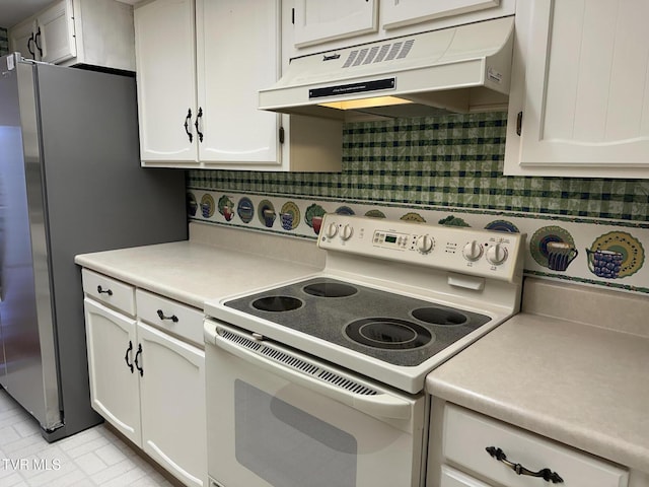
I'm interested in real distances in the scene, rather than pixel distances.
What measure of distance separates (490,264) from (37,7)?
2.43m

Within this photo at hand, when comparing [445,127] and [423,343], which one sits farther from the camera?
[445,127]

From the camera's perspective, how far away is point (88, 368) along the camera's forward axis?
221 centimetres

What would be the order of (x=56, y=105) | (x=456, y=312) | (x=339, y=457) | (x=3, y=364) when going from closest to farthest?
(x=339, y=457) < (x=456, y=312) < (x=56, y=105) < (x=3, y=364)

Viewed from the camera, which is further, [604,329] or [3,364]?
[3,364]

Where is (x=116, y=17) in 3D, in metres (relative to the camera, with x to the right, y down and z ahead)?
(-0.95, -1.02, 2.12)

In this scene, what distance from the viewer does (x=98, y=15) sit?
2070 mm

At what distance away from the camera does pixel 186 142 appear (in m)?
2.01

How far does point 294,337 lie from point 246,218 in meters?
1.18

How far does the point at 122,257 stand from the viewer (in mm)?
2121

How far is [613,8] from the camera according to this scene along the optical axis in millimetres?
989

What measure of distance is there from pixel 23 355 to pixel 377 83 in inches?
83.0

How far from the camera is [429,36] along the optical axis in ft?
4.09

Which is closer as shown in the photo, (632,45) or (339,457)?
(632,45)

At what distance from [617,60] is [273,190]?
56.8 inches

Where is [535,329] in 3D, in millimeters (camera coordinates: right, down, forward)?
(588, 238, 1299)

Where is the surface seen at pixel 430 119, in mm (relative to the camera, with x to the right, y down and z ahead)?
(364, -427, 1605)

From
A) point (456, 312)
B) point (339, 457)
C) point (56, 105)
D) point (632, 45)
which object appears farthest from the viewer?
point (56, 105)

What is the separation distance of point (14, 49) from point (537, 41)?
2871 millimetres

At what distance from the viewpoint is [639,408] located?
889 millimetres

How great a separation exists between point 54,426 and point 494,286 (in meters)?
2.03

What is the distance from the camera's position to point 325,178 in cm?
195

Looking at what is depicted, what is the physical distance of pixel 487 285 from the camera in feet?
4.68
